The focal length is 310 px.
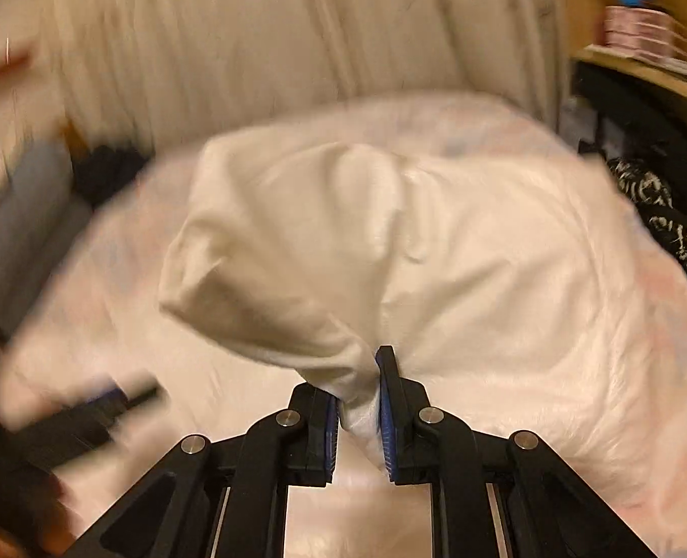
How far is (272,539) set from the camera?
0.133ft

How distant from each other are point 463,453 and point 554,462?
0.078 feet

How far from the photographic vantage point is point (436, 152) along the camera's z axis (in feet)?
1.588

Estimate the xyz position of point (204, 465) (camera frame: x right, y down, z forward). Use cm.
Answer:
(-3.3, 4.4, 5.8)

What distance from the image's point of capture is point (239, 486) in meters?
0.051

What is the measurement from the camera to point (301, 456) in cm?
6.8

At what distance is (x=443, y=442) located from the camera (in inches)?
2.46

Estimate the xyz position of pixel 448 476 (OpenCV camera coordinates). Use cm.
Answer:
(2.2, 4.1, 5.2)

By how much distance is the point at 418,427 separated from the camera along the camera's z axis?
7.0 centimetres

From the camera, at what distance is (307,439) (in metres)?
0.072

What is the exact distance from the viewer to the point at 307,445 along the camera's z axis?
7.1 cm

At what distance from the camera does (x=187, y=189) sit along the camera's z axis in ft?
1.854

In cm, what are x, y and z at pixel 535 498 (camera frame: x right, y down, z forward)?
(4.0, 4.6, 4.3)
